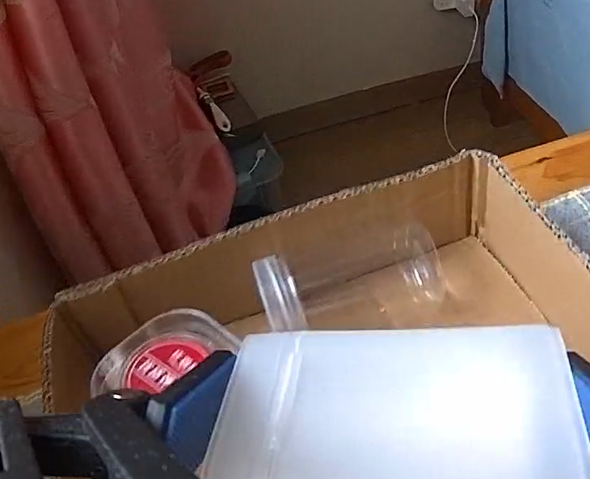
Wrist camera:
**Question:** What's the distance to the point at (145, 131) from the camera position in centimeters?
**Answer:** Roughly 77.5cm.

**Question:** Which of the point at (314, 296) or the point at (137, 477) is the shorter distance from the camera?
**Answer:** The point at (137, 477).

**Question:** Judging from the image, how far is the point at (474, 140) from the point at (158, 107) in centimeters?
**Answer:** Roughly 72.9cm.

